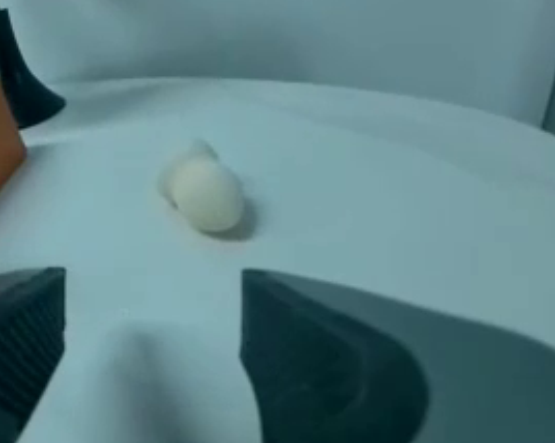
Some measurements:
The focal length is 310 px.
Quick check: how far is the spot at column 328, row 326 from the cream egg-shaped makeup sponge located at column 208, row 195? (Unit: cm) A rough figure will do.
Roughly 10 cm in a straight line.
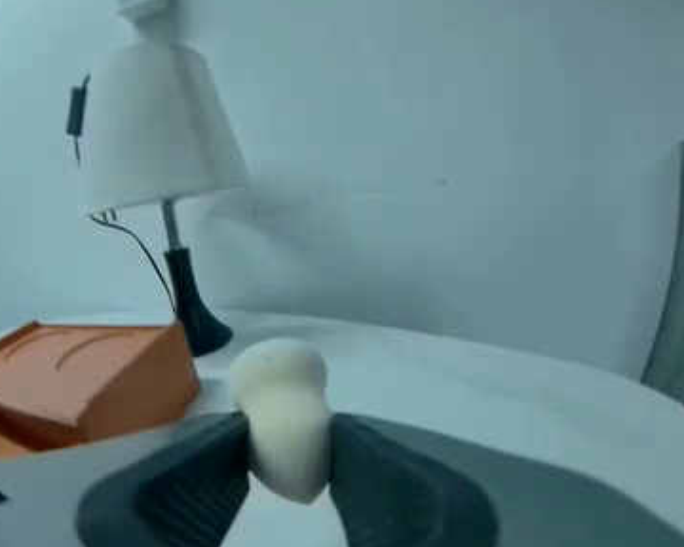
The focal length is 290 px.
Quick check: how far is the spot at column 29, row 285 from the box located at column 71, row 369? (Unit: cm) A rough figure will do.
Roughly 62 cm in a straight line.
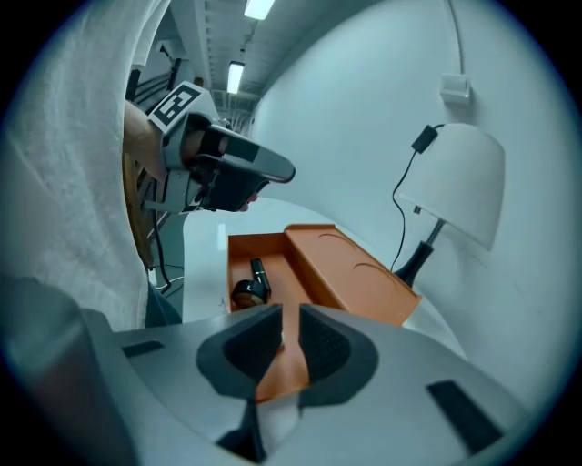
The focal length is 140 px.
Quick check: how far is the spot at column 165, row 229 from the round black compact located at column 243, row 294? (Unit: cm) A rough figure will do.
Roughly 206 cm in a straight line.
